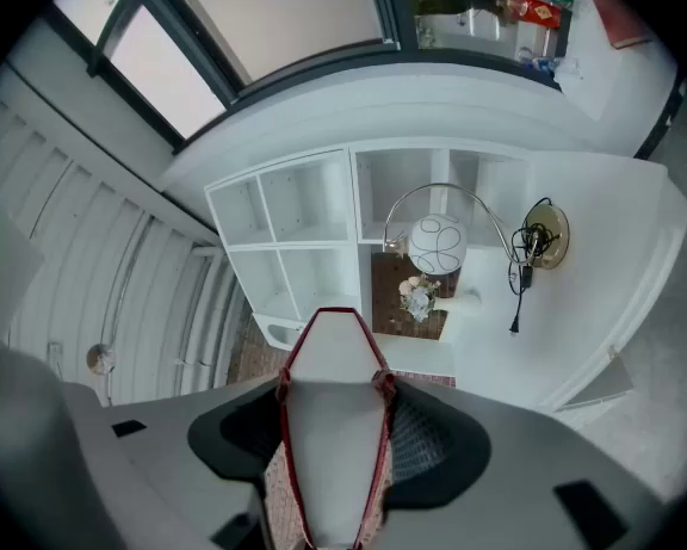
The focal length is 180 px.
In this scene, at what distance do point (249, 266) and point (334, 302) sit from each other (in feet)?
1.78

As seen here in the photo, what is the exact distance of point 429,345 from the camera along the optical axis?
3.390ft

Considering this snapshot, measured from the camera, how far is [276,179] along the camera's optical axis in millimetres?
676

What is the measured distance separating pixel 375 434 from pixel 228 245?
984 mm

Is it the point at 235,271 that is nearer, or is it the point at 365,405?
the point at 365,405

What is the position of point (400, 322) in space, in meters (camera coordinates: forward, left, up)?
(1.273, -0.419, -0.348)

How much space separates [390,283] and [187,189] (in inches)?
68.25

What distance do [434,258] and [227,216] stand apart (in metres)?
0.93

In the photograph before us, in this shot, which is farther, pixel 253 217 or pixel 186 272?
pixel 186 272

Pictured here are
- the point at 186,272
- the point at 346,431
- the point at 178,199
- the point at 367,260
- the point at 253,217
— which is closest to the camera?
the point at 346,431

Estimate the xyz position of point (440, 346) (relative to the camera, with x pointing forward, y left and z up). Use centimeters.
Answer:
(101.3, -61.5, -44.2)

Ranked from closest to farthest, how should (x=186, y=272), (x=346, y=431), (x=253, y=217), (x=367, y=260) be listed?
1. (x=346, y=431)
2. (x=367, y=260)
3. (x=253, y=217)
4. (x=186, y=272)

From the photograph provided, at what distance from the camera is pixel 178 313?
53.95 inches

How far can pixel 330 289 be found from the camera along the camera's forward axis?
111.1 cm

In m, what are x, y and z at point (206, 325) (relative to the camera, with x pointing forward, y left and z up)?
(1.385, 1.265, -0.453)

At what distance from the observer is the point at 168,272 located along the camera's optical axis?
1.30m

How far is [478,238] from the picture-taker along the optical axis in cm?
53.5

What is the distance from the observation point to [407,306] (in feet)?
2.67

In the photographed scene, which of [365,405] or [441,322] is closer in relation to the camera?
[365,405]

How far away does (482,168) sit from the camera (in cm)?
53.2

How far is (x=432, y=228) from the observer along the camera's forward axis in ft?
1.17

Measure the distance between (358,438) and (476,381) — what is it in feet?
2.76

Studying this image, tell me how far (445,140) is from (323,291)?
3.168ft
